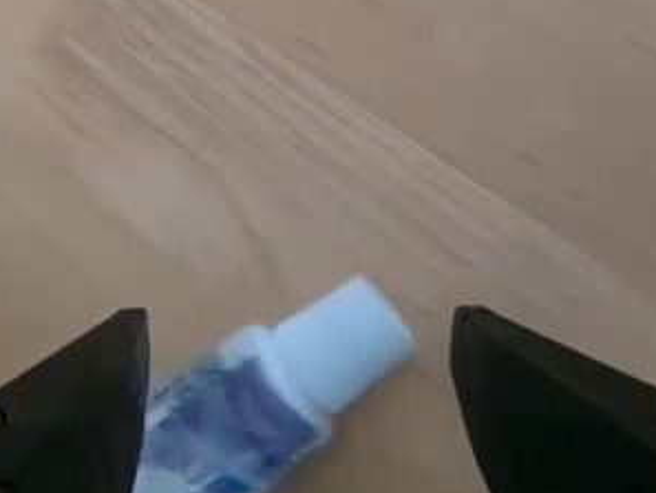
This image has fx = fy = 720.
(1) How far back from the lens is the point at 286,345 in meters? Reply in plain English.
Solution: Maybe 0.116 metres.
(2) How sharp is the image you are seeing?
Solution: It is rather blurry, with soft edges and little fine detail.
(3) Can you tell how far the white tube at pixel 259,421 is from the camera in meters? Reply in plain English.
Solution: It's roughly 0.112 metres from the lens.
(4) How far off is the point at 336,211 from whoever took this picture in meters? Reply in plain English.
Solution: The camera is 0.134 metres from the point at 336,211.
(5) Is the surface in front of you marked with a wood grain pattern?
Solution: Yes, the surface shows a wood grain pattern.
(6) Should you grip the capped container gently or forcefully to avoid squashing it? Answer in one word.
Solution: Gently
